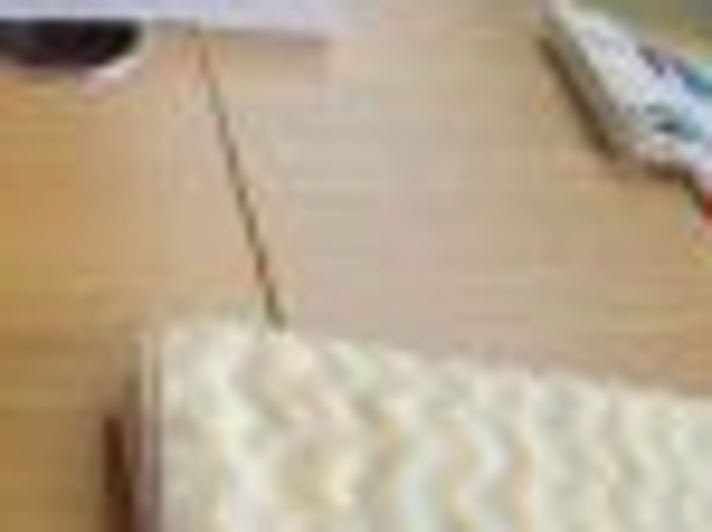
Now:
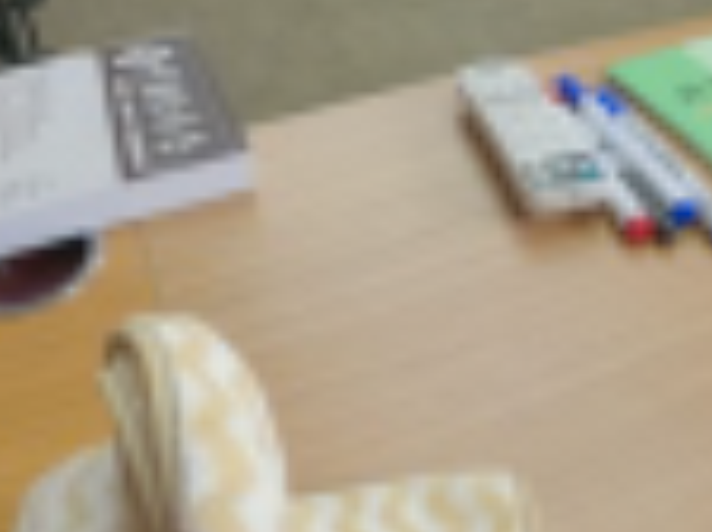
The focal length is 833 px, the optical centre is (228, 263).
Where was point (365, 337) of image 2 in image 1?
[453, 213]
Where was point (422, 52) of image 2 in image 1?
hidden
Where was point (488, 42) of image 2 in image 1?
hidden
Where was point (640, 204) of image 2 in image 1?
out of view
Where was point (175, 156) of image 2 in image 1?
out of view
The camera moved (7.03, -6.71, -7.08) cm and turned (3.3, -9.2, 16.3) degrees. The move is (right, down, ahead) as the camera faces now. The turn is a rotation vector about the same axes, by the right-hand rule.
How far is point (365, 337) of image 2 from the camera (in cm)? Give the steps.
Same point in image 1: (453, 213)
Lens distortion: small
Corrected for the turn = (453, 213) rotated by (-3.3, 9.2, -16.3) degrees = (583, 175)
Shift in x = 583 - 365 = 218 px
Pixels from centre = 583 - 228 = 355 px
Depth = (focal length * move right - pixels from centre * move ahead) / shift = (833 * 7.03 - 355 * (-7.08)) / 218 = (5855.99 - (-2513.4)) / 218 = 8369.39 / 218 = 38.4 cm
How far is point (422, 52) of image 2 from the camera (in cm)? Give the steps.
Same point in image 1: hidden, so can't triangulate
Depth by eye ≈ 213.7 cm
